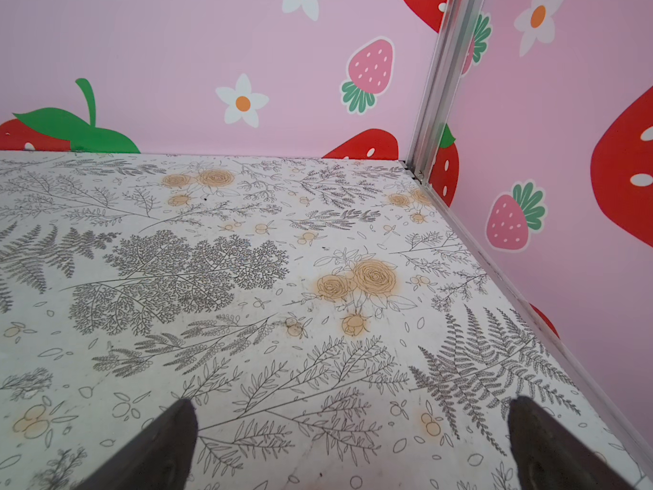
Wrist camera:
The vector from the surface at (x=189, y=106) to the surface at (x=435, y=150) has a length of 35.9cm.
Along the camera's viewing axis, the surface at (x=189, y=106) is 42.3cm out.
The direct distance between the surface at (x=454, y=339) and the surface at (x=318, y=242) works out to 14.8cm.
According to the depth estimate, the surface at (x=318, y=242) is 31.8cm from the camera.
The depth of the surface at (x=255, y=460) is 17.9cm.
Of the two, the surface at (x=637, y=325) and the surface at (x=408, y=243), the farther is the surface at (x=408, y=243).
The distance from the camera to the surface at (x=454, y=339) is 24.8cm.
